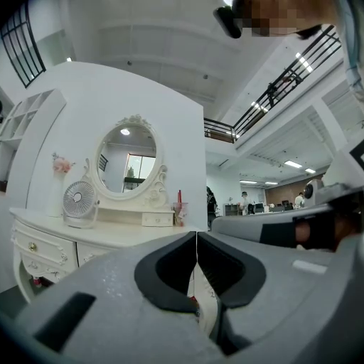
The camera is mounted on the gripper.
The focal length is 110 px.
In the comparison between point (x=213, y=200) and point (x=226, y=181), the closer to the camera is point (x=213, y=200).
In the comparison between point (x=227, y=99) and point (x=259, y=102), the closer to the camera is point (x=259, y=102).
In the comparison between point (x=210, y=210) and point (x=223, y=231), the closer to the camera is point (x=223, y=231).
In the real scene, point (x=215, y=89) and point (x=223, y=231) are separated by 5.3 metres, point to point.
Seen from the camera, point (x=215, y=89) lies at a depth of 3.5 metres.
